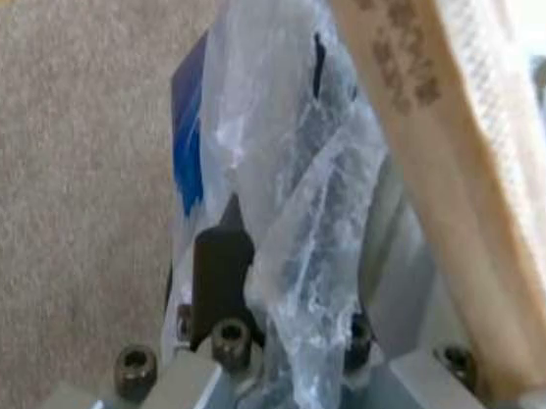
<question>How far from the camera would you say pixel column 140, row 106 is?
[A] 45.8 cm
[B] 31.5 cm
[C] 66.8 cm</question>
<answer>A</answer>
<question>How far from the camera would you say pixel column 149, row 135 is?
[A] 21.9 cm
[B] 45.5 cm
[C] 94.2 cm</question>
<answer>B</answer>
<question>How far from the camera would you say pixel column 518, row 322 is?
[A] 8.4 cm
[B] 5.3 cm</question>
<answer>A</answer>
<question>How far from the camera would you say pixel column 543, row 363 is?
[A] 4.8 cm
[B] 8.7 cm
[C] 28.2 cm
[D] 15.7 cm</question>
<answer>B</answer>
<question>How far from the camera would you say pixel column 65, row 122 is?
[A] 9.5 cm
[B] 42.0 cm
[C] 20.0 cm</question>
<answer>B</answer>
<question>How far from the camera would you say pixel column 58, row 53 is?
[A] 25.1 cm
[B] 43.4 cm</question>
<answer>B</answer>
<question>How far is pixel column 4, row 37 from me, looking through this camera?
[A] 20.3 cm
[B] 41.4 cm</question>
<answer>B</answer>
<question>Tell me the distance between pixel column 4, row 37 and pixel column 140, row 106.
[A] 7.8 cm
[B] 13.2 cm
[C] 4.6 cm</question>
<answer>B</answer>
